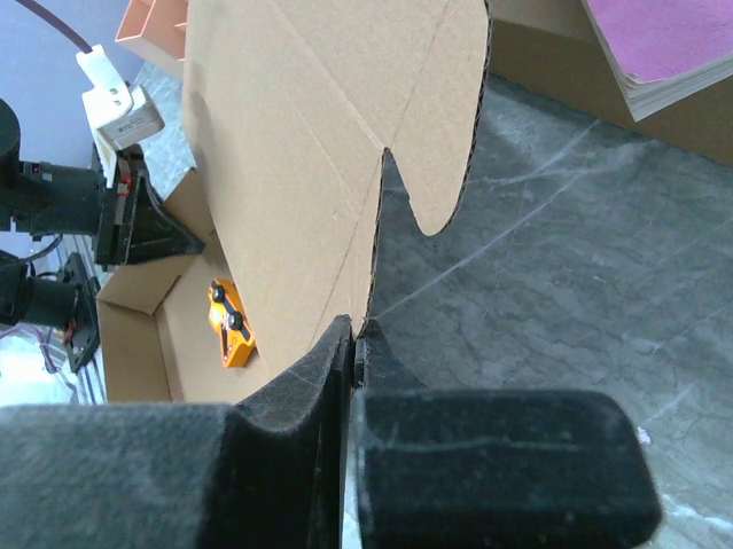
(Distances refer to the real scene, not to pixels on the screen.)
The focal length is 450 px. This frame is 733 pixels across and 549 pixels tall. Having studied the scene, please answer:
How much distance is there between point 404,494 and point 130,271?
0.490m

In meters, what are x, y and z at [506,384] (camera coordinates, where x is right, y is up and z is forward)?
(0.078, -0.061, 0.250)

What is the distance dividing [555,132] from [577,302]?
105mm

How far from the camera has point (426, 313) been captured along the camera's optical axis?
0.293 meters

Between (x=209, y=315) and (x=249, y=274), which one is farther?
(x=209, y=315)

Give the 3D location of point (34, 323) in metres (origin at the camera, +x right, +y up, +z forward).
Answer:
(-0.428, -0.064, 0.586)

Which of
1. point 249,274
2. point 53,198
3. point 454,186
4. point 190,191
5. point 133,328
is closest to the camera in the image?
point 454,186

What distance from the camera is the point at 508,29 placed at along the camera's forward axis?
24.0cm

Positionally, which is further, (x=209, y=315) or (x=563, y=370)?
(x=209, y=315)

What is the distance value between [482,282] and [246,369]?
21.4 cm

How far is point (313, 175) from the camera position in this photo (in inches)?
7.54

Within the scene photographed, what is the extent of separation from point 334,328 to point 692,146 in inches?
8.07

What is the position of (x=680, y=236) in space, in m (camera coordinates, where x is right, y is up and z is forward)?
(0.154, 0.019, 0.215)

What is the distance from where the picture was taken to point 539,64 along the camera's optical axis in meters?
0.249

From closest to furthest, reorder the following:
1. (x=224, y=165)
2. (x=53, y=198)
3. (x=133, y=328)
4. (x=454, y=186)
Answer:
(x=454, y=186)
(x=224, y=165)
(x=53, y=198)
(x=133, y=328)

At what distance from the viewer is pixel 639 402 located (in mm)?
210

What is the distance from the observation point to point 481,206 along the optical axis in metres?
0.287

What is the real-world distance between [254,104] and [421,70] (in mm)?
148

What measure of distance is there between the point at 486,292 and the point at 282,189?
13.4 cm

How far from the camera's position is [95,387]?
549 millimetres

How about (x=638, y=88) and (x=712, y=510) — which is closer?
(x=638, y=88)

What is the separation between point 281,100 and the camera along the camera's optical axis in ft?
0.704

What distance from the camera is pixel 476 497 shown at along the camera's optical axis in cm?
2.9
